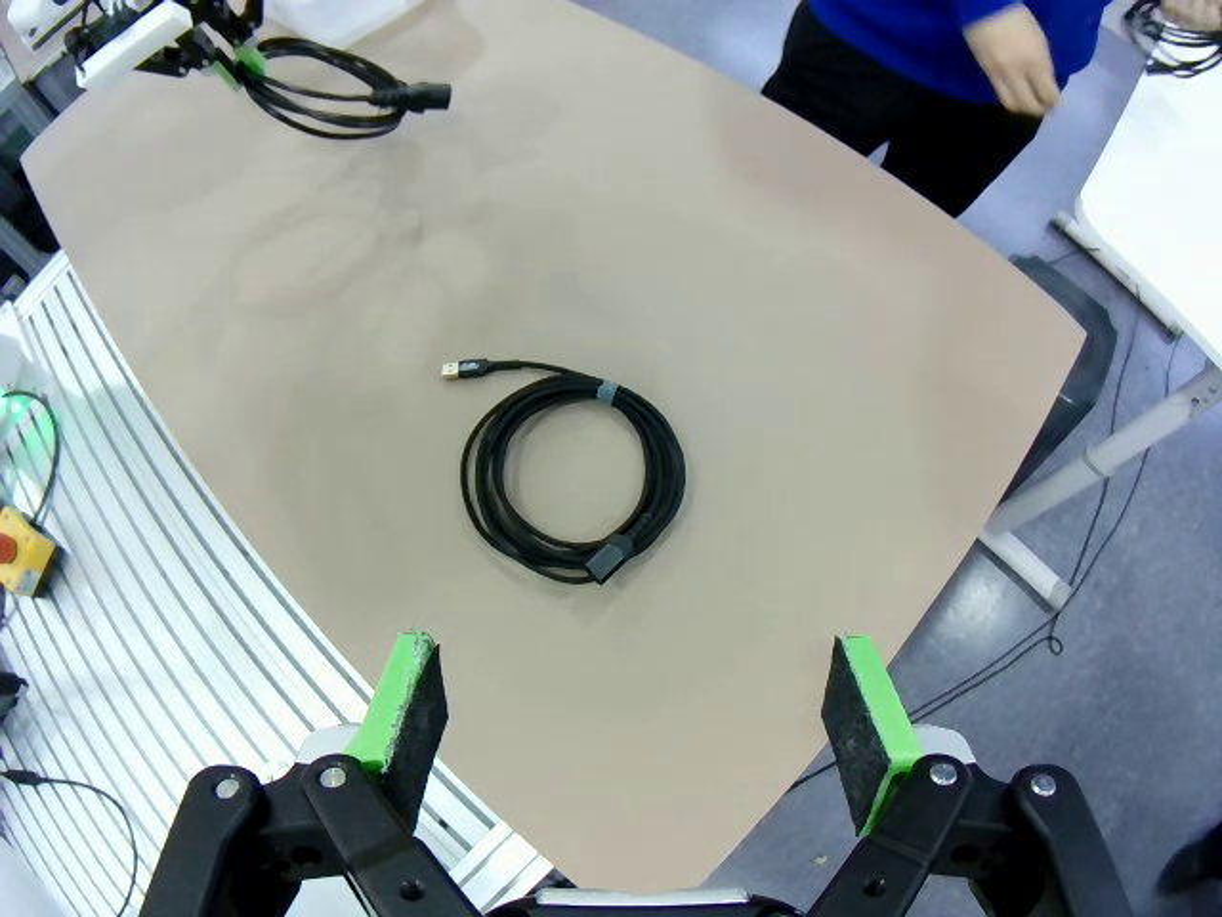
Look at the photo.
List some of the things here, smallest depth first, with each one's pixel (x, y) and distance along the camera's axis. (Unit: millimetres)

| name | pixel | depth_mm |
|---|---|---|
| coiled black USB cable | [487, 507] | 457 |
| white table | [1150, 207] | 564 |
| white table | [163, 650] | 584 |

